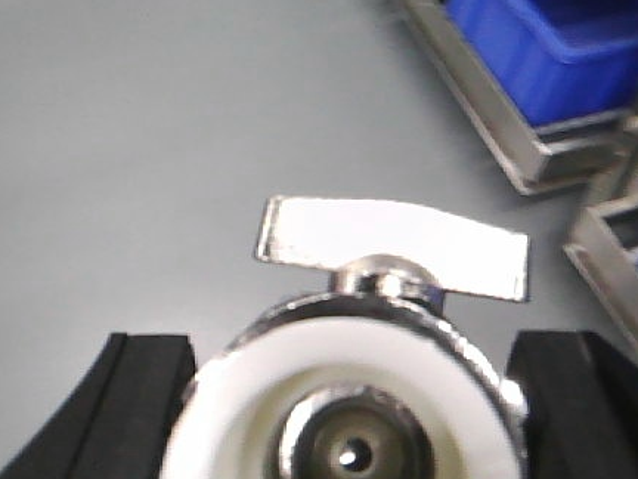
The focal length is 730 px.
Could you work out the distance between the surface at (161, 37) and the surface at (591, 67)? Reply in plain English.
The actual distance between the surface at (161, 37) and the surface at (591, 67) is close to 1.00 meters.
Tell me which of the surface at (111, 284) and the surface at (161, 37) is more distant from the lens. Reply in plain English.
Of the surface at (111, 284) and the surface at (161, 37), the one farther from the camera is the surface at (161, 37).
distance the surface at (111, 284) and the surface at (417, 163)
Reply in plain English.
Between the surface at (111, 284) and the surface at (417, 163), the distance is 0.65 meters.
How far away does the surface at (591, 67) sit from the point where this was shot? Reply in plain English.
Measured from the camera, the surface at (591, 67) is 1.24 meters away.
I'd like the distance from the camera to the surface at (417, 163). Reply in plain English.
The camera is separated from the surface at (417, 163) by 1.52 meters.
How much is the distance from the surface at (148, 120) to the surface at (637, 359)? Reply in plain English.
In the real scene, the surface at (148, 120) and the surface at (637, 359) are separated by 1.06 meters, point to point.
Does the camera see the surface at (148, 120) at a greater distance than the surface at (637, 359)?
Yes.
